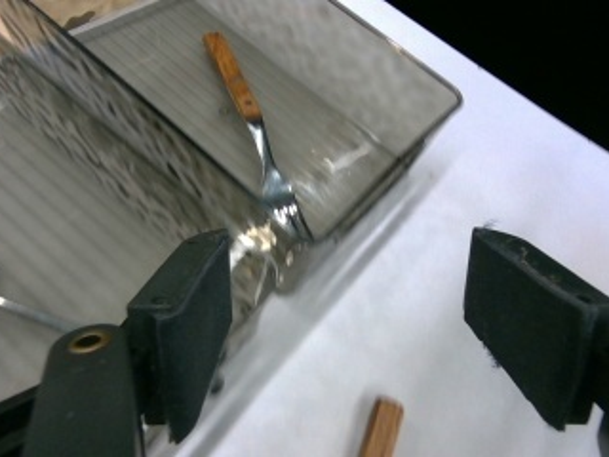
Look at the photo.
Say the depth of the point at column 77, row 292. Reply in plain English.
About 0.227 m from the camera.
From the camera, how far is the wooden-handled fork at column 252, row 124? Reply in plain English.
The wooden-handled fork at column 252, row 124 sits about 0.297 m away.
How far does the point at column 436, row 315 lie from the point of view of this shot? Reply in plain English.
Roughly 0.265 m from the viewpoint.
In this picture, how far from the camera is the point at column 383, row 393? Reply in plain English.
Roughly 0.235 m from the viewpoint.
